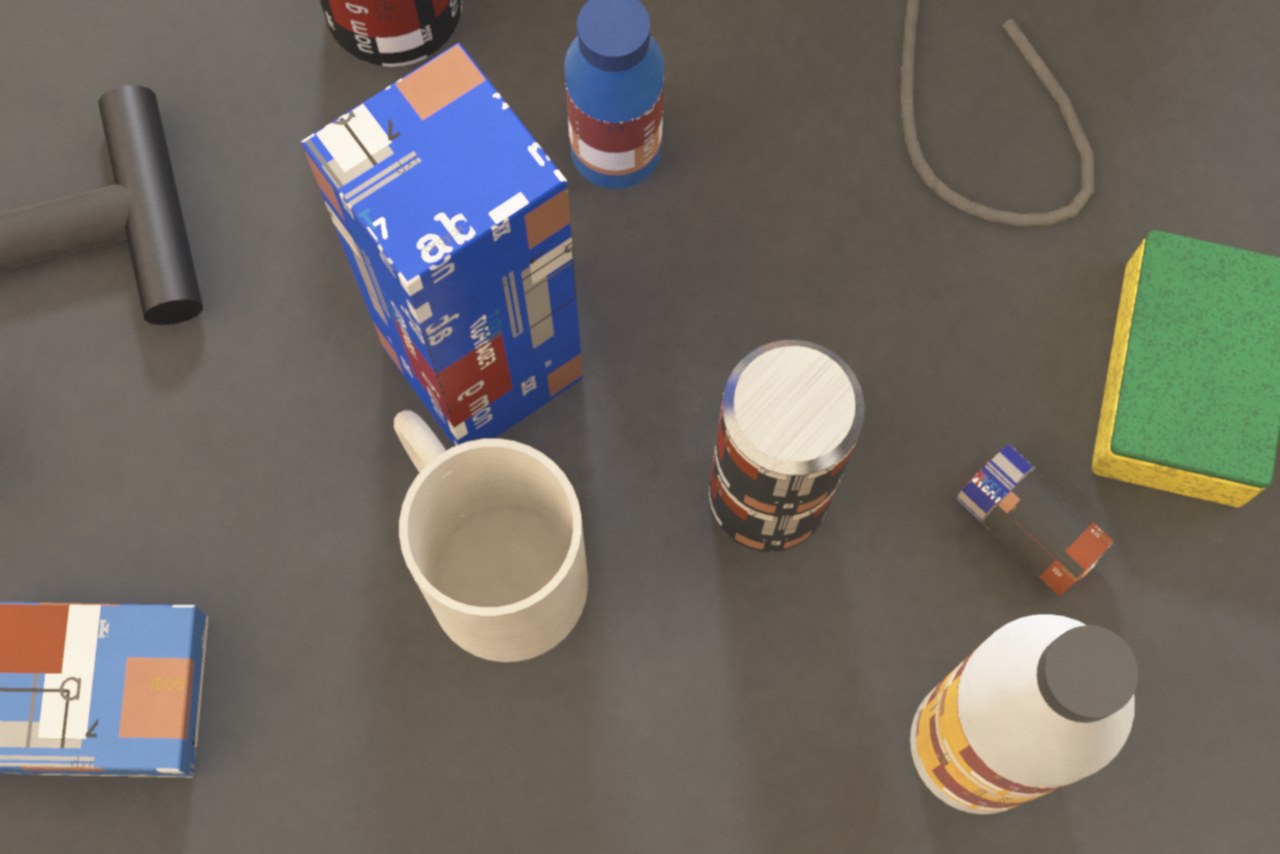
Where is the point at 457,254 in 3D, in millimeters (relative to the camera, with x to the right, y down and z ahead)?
(-61, -58, 588)

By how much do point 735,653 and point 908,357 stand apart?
158 mm

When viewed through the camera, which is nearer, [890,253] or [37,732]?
[37,732]

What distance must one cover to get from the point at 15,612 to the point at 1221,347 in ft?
1.728

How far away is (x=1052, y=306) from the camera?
0.806 metres

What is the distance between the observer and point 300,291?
80.7 cm

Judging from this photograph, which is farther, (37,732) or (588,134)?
(588,134)

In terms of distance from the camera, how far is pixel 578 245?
0.814m

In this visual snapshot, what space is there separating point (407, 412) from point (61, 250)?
0.677 ft

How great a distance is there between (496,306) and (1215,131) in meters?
0.386

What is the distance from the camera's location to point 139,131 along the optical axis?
0.802 meters

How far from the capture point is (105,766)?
71.7 centimetres

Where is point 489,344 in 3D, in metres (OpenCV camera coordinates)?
(-0.058, -0.032, 0.680)

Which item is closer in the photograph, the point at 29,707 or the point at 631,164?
the point at 29,707

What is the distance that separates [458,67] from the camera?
607 mm

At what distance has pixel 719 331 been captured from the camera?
2.630 feet

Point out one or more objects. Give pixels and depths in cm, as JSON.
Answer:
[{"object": "sponge", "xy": [1194, 372], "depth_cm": 75.6}, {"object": "bottle", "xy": [614, 94], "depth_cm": 74.0}]

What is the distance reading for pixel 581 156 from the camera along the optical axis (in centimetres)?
80.5
